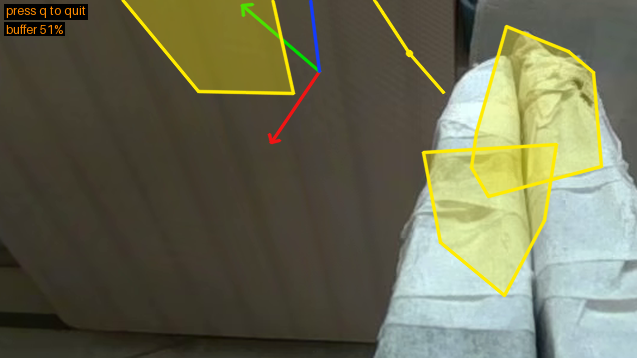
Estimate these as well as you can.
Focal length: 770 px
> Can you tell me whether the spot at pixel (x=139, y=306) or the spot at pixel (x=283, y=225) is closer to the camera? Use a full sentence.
Of the spot at pixel (x=139, y=306) and the spot at pixel (x=283, y=225), the lower depth value goes to the spot at pixel (x=283, y=225).
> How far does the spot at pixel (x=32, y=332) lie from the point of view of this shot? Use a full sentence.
The distance from the camera to the spot at pixel (x=32, y=332) is 88.8 centimeters.
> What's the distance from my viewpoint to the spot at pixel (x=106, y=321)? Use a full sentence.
The spot at pixel (x=106, y=321) sits 80.7 centimeters from the camera.
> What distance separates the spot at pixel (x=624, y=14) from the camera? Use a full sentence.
The depth at the spot at pixel (x=624, y=14) is 43.1 centimeters.
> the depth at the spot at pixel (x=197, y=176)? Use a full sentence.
The estimated depth of the spot at pixel (x=197, y=176) from the camera is 60.2 centimeters.
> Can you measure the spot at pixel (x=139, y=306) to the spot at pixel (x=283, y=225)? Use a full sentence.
The direct distance between the spot at pixel (x=139, y=306) and the spot at pixel (x=283, y=225) works out to 21.7 centimeters.
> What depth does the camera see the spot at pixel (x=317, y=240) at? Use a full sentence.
In camera coordinates, the spot at pixel (x=317, y=240) has a depth of 63.9 centimeters.
